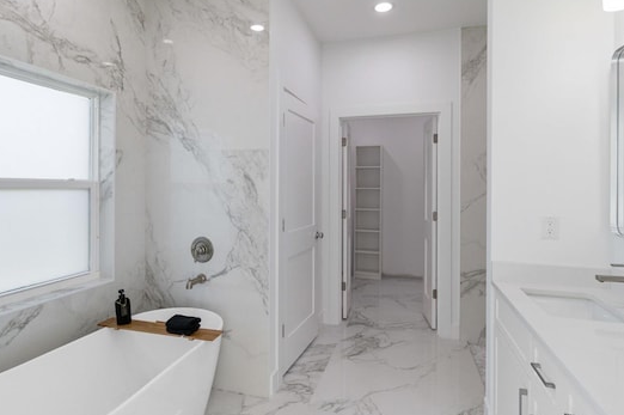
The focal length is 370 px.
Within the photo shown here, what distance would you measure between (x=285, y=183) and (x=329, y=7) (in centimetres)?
150

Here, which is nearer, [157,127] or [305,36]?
[157,127]

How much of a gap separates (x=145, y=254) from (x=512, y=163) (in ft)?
8.03

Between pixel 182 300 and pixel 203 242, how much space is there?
1.53 feet

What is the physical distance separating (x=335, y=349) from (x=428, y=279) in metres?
1.24

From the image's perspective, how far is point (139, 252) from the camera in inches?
103

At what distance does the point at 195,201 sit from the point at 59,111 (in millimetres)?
971

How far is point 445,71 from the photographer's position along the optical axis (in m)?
3.42

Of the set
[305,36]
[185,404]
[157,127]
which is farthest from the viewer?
[305,36]

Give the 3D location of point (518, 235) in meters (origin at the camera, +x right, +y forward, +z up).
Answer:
(1.10, 2.04, -0.15)

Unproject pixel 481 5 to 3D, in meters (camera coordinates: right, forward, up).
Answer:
(1.32, 2.92, 1.58)

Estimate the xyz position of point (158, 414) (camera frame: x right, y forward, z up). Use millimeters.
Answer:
(-665, 1596, -891)

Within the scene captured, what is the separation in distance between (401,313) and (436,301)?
0.68 m

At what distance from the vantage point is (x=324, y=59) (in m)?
3.69

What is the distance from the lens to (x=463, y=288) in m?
3.40

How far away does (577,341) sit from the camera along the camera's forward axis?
1.22 metres

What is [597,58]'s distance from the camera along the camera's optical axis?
1.93 meters

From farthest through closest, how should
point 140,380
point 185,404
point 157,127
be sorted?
point 157,127, point 140,380, point 185,404

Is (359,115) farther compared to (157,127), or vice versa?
(359,115)

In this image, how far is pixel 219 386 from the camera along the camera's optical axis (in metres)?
2.55

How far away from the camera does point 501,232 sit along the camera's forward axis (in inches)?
80.9

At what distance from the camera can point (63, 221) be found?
221 cm

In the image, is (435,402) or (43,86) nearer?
(43,86)
